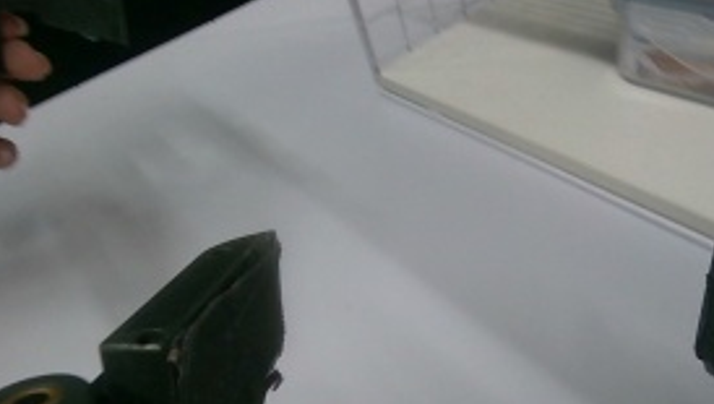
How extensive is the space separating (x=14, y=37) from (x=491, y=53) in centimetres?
24.0

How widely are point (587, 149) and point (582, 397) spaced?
0.12 meters

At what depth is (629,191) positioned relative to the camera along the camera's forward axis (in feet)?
0.75

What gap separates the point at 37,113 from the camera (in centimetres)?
49.1

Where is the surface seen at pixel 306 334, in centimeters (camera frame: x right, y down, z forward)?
(-2.0, 5.5, 23.6)

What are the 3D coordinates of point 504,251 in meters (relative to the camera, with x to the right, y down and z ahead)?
(0.063, 0.021, 0.237)

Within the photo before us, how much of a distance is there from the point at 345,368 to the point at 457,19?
0.28m

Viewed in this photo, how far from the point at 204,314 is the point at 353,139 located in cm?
26.8

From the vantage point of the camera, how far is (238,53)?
47.2cm

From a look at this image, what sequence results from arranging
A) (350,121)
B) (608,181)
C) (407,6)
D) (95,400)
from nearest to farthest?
(95,400), (608,181), (350,121), (407,6)

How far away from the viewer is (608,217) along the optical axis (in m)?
0.23

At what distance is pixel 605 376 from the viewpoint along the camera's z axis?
0.594 ft

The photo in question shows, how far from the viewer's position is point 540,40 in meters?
0.33

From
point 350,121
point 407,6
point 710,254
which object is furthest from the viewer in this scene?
point 407,6

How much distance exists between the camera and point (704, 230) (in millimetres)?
206

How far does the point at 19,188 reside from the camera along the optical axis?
0.40 metres

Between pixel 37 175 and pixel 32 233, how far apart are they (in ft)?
0.22

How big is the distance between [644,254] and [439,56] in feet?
0.62

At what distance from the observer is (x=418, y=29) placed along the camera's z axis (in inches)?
16.25

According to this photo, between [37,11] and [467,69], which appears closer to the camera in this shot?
[37,11]

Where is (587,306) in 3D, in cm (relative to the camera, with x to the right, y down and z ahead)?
(8.8, 3.9, 20.4)

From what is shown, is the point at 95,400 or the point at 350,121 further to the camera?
the point at 350,121

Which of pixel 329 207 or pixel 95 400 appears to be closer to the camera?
pixel 95 400
